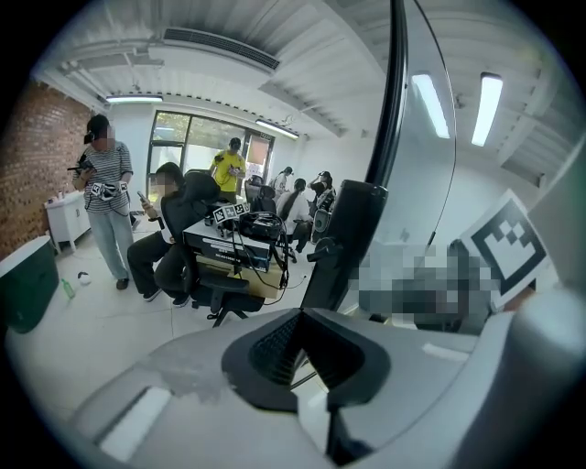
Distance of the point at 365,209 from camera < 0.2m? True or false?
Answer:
True.
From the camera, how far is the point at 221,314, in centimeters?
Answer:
Roughly 87.1cm.
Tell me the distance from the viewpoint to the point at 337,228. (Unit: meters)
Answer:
0.108m from the camera.
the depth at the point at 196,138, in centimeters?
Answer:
The camera is 242.9cm from the point at 196,138.
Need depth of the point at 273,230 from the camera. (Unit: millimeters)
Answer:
About 794mm from the camera.
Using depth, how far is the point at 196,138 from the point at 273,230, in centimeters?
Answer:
approx 350.1cm
